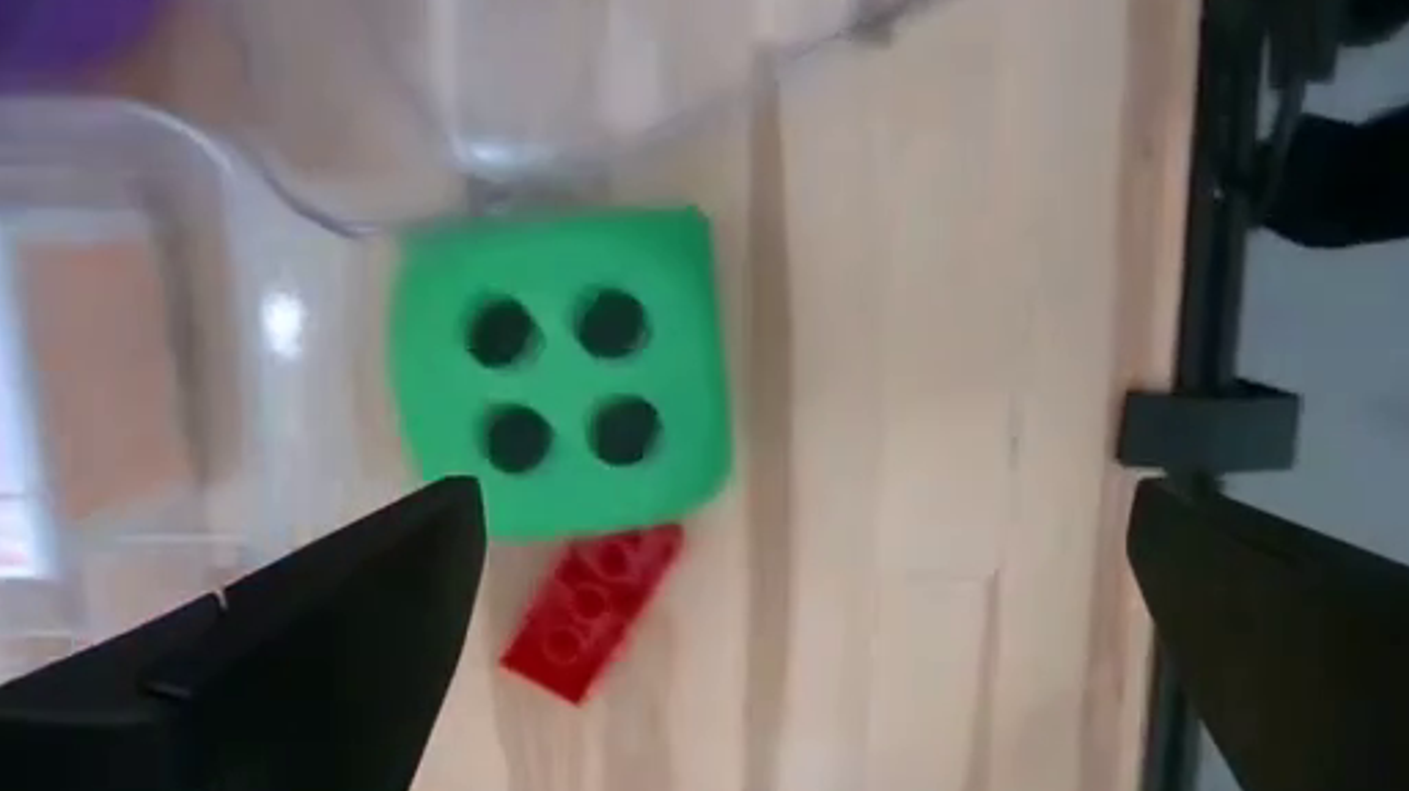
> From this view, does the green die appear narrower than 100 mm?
yes
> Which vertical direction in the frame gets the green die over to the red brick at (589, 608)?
down
